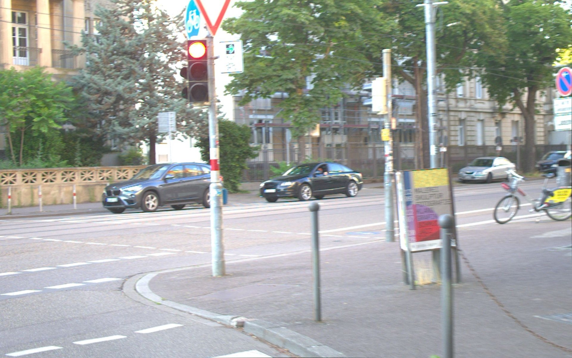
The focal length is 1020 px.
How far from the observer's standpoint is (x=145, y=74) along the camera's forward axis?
42382 millimetres

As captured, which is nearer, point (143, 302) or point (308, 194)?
point (143, 302)

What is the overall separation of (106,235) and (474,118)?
191 ft

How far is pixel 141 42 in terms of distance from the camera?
41.8 meters

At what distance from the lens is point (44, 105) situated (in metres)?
39.2

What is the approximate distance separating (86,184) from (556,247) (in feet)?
90.0

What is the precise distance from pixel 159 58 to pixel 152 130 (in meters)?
2.90

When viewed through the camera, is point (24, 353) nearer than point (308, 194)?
Yes

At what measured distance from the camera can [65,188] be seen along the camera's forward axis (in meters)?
38.8

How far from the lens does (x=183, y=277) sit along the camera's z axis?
13807 millimetres

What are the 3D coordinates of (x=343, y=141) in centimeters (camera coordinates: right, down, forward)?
(374, -214, 6441)

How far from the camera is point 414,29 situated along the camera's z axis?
5114 centimetres

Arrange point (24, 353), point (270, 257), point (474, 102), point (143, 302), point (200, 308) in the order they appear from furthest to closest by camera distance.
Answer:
point (474, 102), point (270, 257), point (143, 302), point (200, 308), point (24, 353)

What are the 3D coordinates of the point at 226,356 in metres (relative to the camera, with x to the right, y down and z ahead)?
(-0.46, 1.42, 8.08)

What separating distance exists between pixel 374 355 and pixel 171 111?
3515cm

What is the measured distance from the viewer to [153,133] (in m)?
42.5

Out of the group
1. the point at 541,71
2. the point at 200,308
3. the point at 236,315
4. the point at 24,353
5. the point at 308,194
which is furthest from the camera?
the point at 541,71

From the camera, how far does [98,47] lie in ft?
143

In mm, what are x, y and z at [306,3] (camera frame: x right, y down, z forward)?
(929, -7139, 42757)

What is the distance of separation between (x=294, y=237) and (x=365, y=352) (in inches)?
513

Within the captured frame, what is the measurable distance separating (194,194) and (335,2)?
12.9 metres

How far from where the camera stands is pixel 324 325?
29.2 ft

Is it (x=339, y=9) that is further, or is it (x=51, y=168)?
(x=339, y=9)
